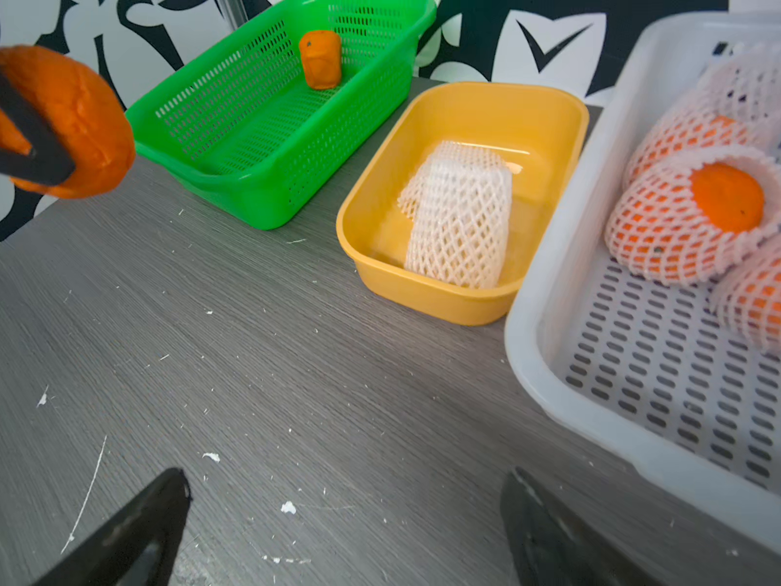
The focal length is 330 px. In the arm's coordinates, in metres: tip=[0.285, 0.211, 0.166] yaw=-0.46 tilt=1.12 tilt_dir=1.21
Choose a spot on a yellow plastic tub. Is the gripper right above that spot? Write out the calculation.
Yellow plastic tub: at (524, 120)
Spot straight below the gripper: (397, 527)
Offset right in the image ≈ 0.164 m
Offset up in the image ≈ 0.326 m
Image right, in the arm's axes = (cos(yaw), sin(yaw)) = (cos(-0.46), sin(-0.46)) = (0.896, -0.444)
Image up, in the arm's axes = (-sin(yaw), cos(yaw)) = (0.444, 0.896)
Move = offset right × image right + offset up × image up = 0.164 × (0.896, -0.444) + 0.326 × (0.444, 0.896) = (0.292, 0.219) m
Target = tip + move = (0.285, 0.211) + (0.292, 0.219) = (0.577, 0.430) m
Distance to move = √(0.292² + 0.219²) = 0.365 m
Lined up (within 0.02 m)? 0.365 ≥ 0.02, so no
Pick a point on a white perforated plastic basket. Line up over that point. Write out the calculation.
White perforated plastic basket: at (719, 416)
Spot straight below the gripper: (397, 527)
Offset right in the image ≈ 0.205 m
Offset up in the image ≈ 0.052 m
Image right, in the arm's axes = (cos(yaw), sin(yaw)) = (cos(-0.46), sin(-0.46)) = (0.896, -0.444)
Image up, in the arm's axes = (-sin(yaw), cos(yaw)) = (0.444, 0.896)
Move = offset right × image right + offset up × image up = 0.205 × (0.896, -0.444) + 0.052 × (0.444, 0.896) = (0.207, -0.044) m
Target = tip + move = (0.285, 0.211) + (0.207, -0.044) = (0.492, 0.167) m
Distance to move = √(0.207² + (-0.044)²) = 0.212 m
Lined up before moving (within 0.02 m)? 0.212 ≥ 0.02, so no
